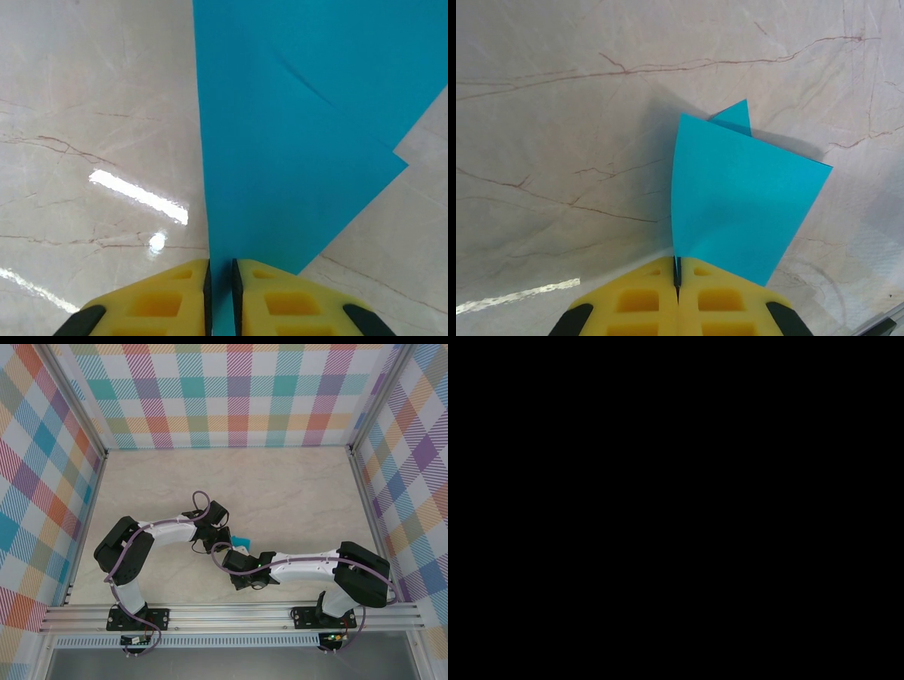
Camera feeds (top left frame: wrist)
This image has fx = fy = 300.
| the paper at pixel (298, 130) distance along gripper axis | 0.8 in. |
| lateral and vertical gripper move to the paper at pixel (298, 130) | 0.9 in right; 1.6 in up. |
